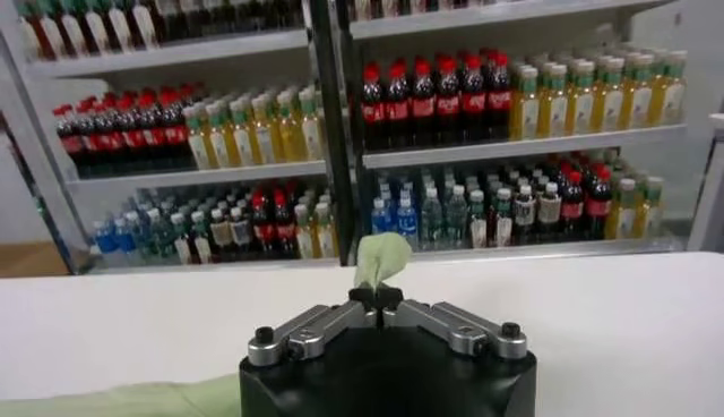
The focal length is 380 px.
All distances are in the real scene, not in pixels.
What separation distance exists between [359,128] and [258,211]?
17.23 inches

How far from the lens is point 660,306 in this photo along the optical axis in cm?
32.1

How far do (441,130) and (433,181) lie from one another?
0.199 m

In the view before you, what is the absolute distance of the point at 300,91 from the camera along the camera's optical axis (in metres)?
1.190

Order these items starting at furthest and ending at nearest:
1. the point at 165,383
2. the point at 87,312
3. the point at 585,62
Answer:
the point at 585,62, the point at 87,312, the point at 165,383

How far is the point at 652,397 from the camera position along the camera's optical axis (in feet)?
0.813

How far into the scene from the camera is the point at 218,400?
11.38 inches

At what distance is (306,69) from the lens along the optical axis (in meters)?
1.372

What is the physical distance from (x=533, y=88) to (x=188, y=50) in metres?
0.994

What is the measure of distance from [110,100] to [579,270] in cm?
147.7

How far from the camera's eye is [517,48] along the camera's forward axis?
1315 millimetres

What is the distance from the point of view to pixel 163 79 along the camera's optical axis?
1418 mm

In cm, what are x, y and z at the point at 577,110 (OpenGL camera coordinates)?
(60.2, 29.1, -106.1)

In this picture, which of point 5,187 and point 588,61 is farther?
point 5,187

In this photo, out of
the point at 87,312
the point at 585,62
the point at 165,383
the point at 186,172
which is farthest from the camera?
the point at 186,172

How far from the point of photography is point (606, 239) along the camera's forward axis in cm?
117.0

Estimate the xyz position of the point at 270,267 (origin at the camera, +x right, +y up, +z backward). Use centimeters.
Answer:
(-31.6, -18.2, -124.5)

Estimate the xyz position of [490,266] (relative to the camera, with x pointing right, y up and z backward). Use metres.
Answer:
(0.135, -0.058, -0.407)

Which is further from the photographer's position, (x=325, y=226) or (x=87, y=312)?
(x=325, y=226)

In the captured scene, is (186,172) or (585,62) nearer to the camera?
(585,62)

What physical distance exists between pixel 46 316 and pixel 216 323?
219 millimetres

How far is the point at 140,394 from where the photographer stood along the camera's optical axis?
29.9cm

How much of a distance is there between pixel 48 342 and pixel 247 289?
20.1cm
